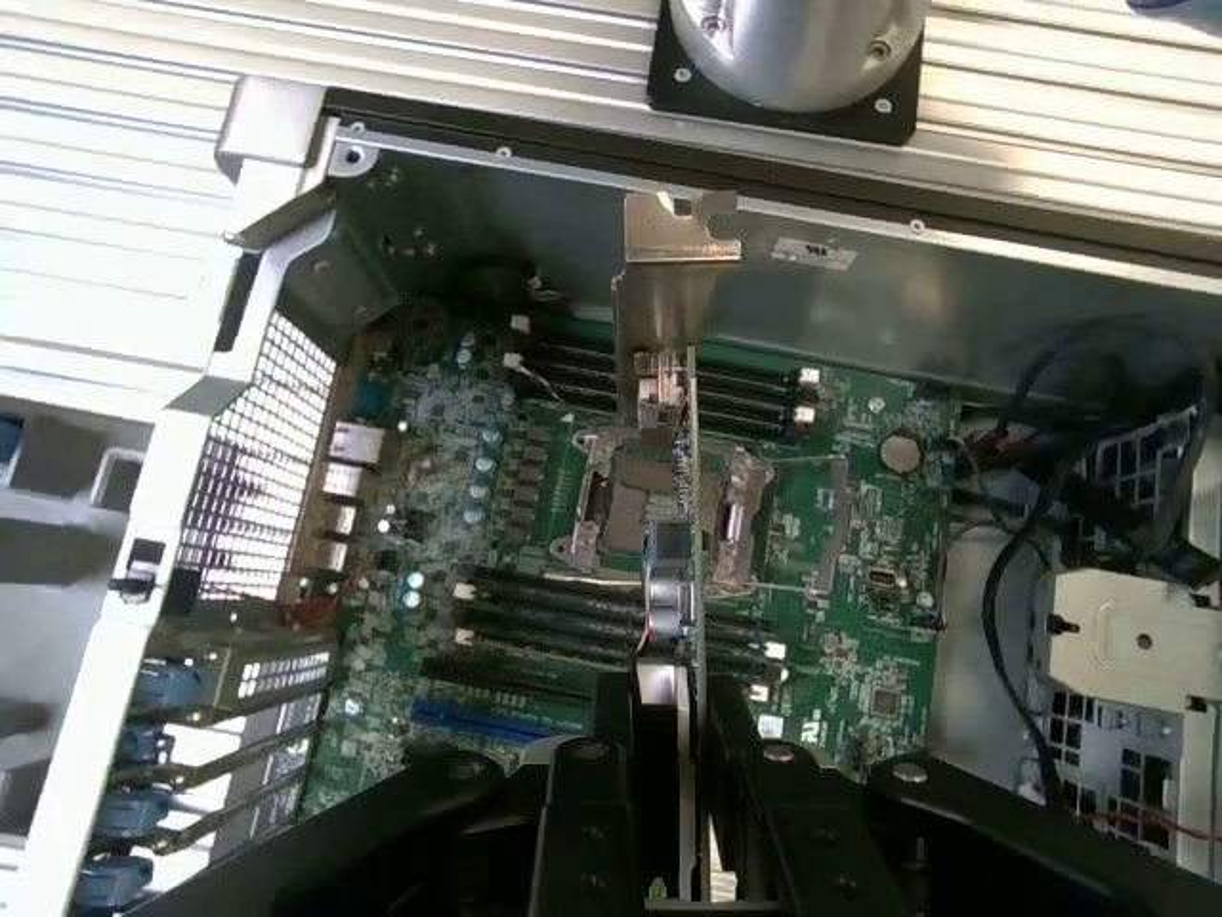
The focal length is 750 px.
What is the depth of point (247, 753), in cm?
28.3
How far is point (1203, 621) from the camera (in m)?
0.284
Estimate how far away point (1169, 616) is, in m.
0.284
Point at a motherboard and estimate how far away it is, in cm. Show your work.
Location: (489, 600)
Edge pixels: (347, 558), (939, 603)
Span in the image = sqrt((939 - 347)**2 + (603 - 558)**2) = 594 px
Physical span ~ 28.8 cm
Depth = focal length * physical span / span in the image = 750 * 28.8 / 594 = 36.4 cm
